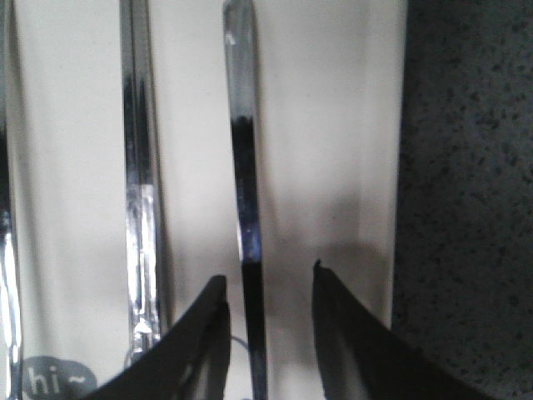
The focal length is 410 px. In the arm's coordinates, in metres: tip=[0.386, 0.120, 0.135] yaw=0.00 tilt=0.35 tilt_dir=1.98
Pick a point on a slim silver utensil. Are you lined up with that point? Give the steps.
Slim silver utensil: pixel (143, 252)
Going straight down, the gripper lands at: (281, 286)
Error right in the picture ≈ -0.046 m
Error up in the picture ≈ 0.012 m
Picture right, in the arm's axes = (cos(yaw), sin(yaw)) = (cos(0.00), sin(0.00)) = (1.000, 0.000)
Picture up, in the arm's axes = (-sin(yaw), cos(yaw)) = (0.000, 1.000)
Move = error right × picture right + error up × picture up = -0.046 × (1.000, 0.000) + 0.012 × (0.000, 1.000) = (-0.046, 0.012) m
Goal = tip + move = (0.386, 0.120) + (-0.046, 0.012) = (0.340, 0.132) m
Length of the move = √((-0.046)² + 0.012²) = 0.048 m
Lined up (within 0.02 m)? 0.048 ≥ 0.02, so no
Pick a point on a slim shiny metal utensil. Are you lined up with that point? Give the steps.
Slim shiny metal utensil: pixel (239, 52)
Going straight down, the gripper lands at: (281, 286)
Error right in the picture ≈ -0.011 m
Error up in the picture ≈ 0.075 m
Picture right, in the arm's axes = (cos(yaw), sin(yaw)) = (cos(0.00), sin(0.00)) = (1.000, 0.000)
Picture up, in the arm's axes = (-sin(yaw), cos(yaw)) = (0.000, 1.000)
Move = error right × picture right + error up × picture up = -0.011 × (1.000, 0.000) + 0.075 × (0.000, 1.000) = (-0.011, 0.075) m
Goal = tip + move = (0.386, 0.120) + (-0.011, 0.075) = (0.375, 0.195) m
Length of the move = √((-0.011)² + 0.075²) = 0.076 m
Lined up (within 0.02 m)? 0.076 ≥ 0.02, so no
